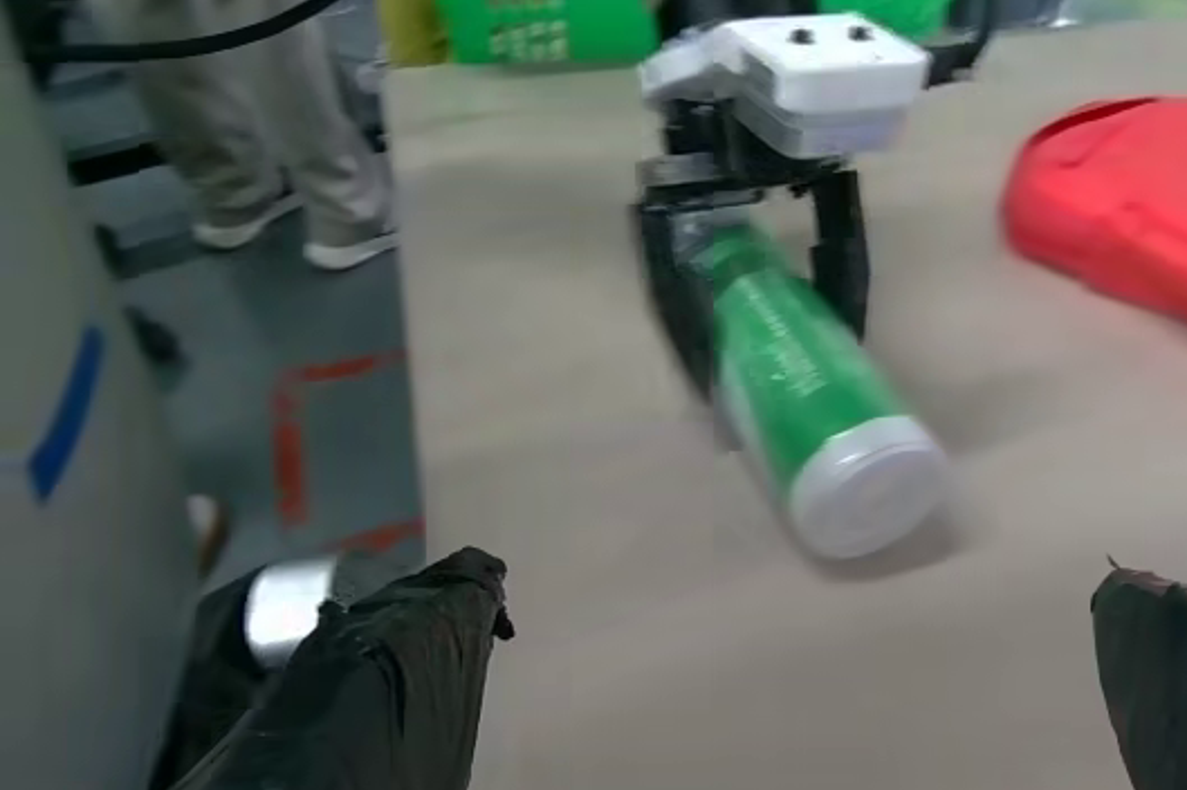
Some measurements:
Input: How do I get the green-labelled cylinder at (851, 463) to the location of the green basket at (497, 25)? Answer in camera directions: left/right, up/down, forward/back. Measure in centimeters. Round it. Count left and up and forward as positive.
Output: [17, 29, 29]
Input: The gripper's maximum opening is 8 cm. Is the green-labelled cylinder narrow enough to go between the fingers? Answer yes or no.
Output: Yes
